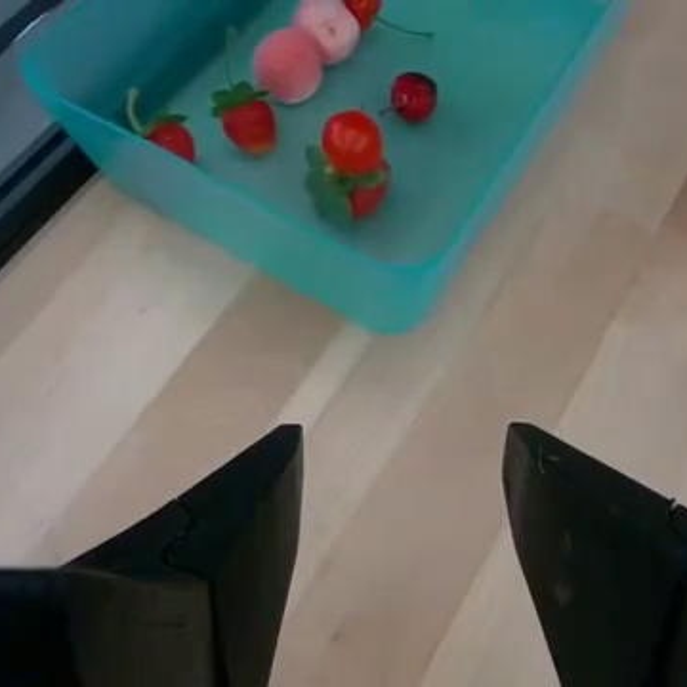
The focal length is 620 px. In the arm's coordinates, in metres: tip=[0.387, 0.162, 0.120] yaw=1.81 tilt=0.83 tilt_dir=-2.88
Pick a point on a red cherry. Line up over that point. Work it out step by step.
Red cherry: at (415, 92)
Where the gripper would land: (389, 565)
Gap right in the picture ~ 0.018 m
Gap up in the picture ~ 0.208 m
Picture right, in the arm's axes = (cos(yaw), sin(yaw)) = (cos(1.81), sin(1.81)) = (-0.237, 0.972)
Picture up, in the arm's axes = (-sin(yaw), cos(yaw)) = (-0.972, -0.237)
Move = gap right * picture right + gap up * picture up = 0.018 * (-0.237, 0.972) + 0.208 * (-0.972, -0.237) = (-0.206, -0.032) m
Target = tip + move = (0.387, 0.162) + (-0.206, -0.032) = (0.181, 0.130) m
Distance to move = sqrt((-0.206)**2 + (-0.032)**2) = 0.208 m
Lined up already (within 0.02 m)? 0.208 >= 0.02, so no
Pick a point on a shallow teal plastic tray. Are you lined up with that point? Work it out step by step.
Shallow teal plastic tray: at (508, 56)
Where the gripper would land: (389, 565)
Gap right in the picture ~ 0.069 m
Gap up in the picture ~ 0.248 m
Picture right, in the arm's axes = (cos(yaw), sin(yaw)) = (cos(1.81), sin(1.81)) = (-0.237, 0.972)
Picture up, in the arm's axes = (-sin(yaw), cos(yaw)) = (-0.972, -0.237)
Move = gap right * picture right + gap up * picture up = 0.069 * (-0.237, 0.972) + 0.248 * (-0.972, -0.237) = (-0.257, 0.008) m
Target = tip + move = (0.387, 0.162) + (-0.257, 0.008) = (0.130, 0.170) m
Distance to move = sqrt((-0.257)**2 + 0.008**2) = 0.257 m
Lined up (within 0.02 m)? 0.257 >= 0.02, so no
